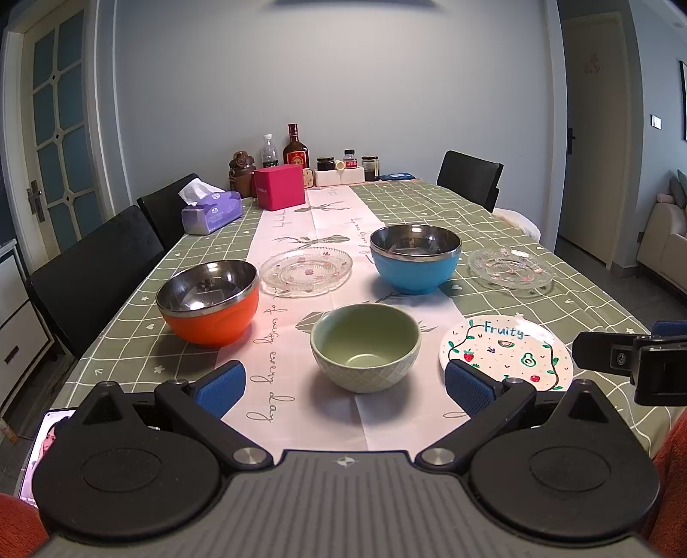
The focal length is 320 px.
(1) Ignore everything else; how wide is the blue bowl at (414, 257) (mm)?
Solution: Approximately 114 millimetres.
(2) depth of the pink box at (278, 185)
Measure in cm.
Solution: 88.8 centimetres or so.
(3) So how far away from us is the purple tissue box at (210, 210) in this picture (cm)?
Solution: Looks like 75.3 centimetres.
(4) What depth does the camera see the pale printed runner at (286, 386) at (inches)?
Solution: Somewhere near 11.9 inches.
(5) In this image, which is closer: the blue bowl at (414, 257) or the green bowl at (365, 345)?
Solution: It's the green bowl.
